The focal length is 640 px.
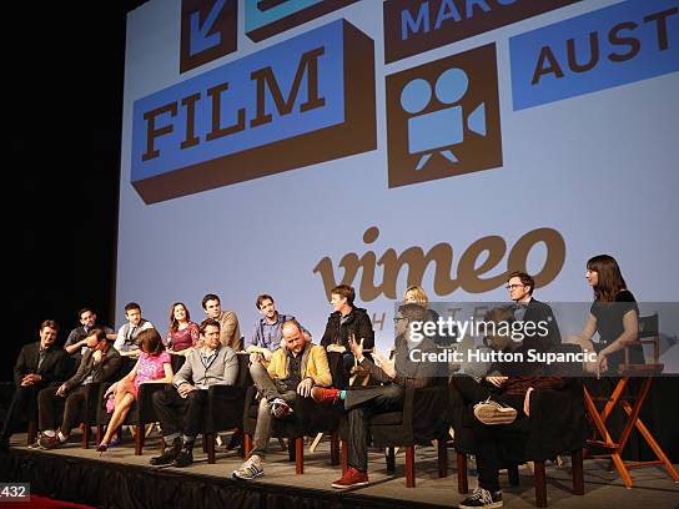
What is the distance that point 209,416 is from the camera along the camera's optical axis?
12.9 feet

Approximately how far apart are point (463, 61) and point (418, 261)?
4.90 feet

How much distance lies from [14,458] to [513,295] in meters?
3.70

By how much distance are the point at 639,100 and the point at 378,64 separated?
200 cm

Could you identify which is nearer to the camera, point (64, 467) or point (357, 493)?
point (357, 493)

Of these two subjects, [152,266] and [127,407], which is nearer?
[127,407]

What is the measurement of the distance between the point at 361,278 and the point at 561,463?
195 centimetres

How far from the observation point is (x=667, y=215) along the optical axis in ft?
12.4

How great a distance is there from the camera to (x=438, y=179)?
4728mm

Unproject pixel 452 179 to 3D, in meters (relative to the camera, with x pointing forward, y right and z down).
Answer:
(4.66, 0.82, -0.55)

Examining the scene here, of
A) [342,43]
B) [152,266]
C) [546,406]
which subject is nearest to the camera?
[546,406]

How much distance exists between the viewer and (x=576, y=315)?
13.2 feet

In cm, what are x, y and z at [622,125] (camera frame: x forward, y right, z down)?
(399, 174, -80)

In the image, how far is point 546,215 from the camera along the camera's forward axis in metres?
4.21

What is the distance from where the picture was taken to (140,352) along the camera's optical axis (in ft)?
16.0

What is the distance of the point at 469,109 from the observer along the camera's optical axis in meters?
4.60

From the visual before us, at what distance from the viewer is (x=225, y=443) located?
193 inches

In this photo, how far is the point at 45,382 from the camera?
496cm

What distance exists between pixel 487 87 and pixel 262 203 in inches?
89.5

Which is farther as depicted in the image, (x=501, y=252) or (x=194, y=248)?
(x=194, y=248)

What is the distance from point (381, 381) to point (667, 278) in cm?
179

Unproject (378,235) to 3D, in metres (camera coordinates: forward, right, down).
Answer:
(4.98, 0.30, -0.15)

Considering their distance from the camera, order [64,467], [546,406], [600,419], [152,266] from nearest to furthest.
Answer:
[546,406] < [600,419] < [64,467] < [152,266]
